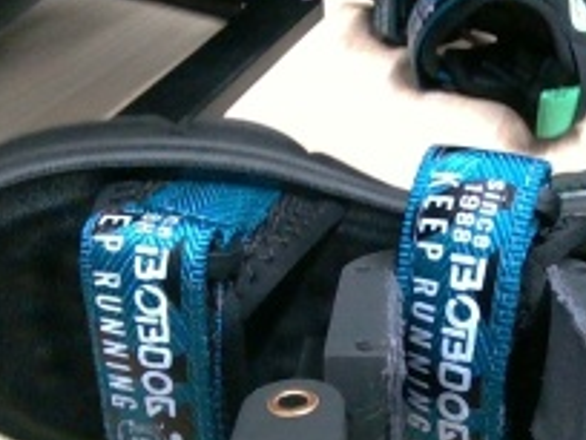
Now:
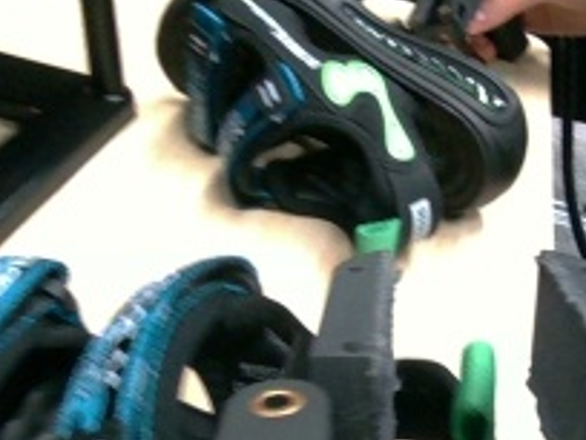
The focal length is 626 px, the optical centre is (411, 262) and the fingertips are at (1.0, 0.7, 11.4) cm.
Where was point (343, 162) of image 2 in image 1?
[516, 51]
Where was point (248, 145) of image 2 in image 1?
[438, 21]
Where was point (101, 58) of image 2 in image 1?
out of view
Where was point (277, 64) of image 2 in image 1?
out of view
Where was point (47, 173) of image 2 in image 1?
[261, 54]
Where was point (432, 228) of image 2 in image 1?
out of view
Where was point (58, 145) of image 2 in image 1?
[266, 33]
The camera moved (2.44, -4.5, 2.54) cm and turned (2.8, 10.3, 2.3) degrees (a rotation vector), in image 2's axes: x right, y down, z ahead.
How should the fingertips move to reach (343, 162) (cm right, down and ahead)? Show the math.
Same point in image 1: (516, 51)
Lens distortion: small
Corrected for the turn = (516, 51) rotated by (-2.8, -10.3, -2.3) degrees = (394, 85)
Shift in y = 85 - 162 = -77 px
Pixels from centre = 85 - 262 = -177 px
Depth = (focal length * move down - pixels from centre * move ahead) / shift = (626 * (-4.5) - (-177) * 2.54) / (-77) = (-2817 - (-449.58)) / (-77) = -2367.42 / (-77) = 30.7 cm
Right of the camera = (x - centre x) * depth / focal length = (343 - 411) * 30.7 / 626 = -3.3 cm
Down from the camera = (y - centre y) * depth / focal length = (162 - 262) * 30.7 / 626 = -4.9 cm
Offset = (right, down, depth) - fingertips = (-3.3, -4.9, 30.7) - (1.0, 0.7, 11.4) = (-4.3, -5.6, 19.3) cm
If I closed now, would that point be between the fingertips? no
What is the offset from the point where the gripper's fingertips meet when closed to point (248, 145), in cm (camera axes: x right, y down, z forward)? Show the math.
Same point in image 1: (438, 21)
Lens distortion: small
Corrected for the turn = (438, 21) rotated by (-2.8, -10.3, -2.3) degrees = (316, 55)
Shift in y = 55 - 145 = -90 px
Pixels from centre = 55 - 262 = -207 px
Depth = (focal length * move down - pixels from centre * move ahead) / shift = (626 * (-4.5) - (-207) * 2.54) / (-90) = (-2817 - (-525.78)) / (-90) = -2291.22 / (-90) = 25.5 cm
Right of the camera = (x - centre x) * depth / focal length = (248 - 411) * 25.5 / 626 = -6.6 cm
Down from the camera = (y - centre y) * depth / focal length = (145 - 262) * 25.5 / 626 = -4.8 cm
Offset = (right, down, depth) - fingertips = (-6.6, -4.8, 25.5) - (1.0, 0.7, 11.4) = (-7.6, -5.5, 14.1) cm
If I closed now, would that point be between the fingertips? no
